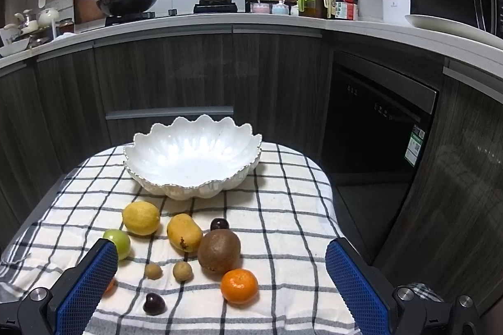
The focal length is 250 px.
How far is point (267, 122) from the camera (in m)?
1.07
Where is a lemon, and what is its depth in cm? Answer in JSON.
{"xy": [140, 216], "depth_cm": 36.4}
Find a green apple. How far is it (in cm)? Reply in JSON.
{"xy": [120, 238], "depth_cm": 33.1}
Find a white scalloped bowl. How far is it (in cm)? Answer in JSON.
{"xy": [184, 160], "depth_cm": 57.6}
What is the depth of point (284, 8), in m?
1.03
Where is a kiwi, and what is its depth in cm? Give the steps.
Pixel: (218, 253)
Endpoints: (199, 244), (239, 256)
Span in pixels = sqrt((239 - 199)^2 + (256 - 244)^2) = 42 px
True span: about 5.4 cm
Depth = focal length * true span / span in pixels = 250 * 5.4 / 42 = 32.1 cm
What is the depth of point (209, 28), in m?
0.86
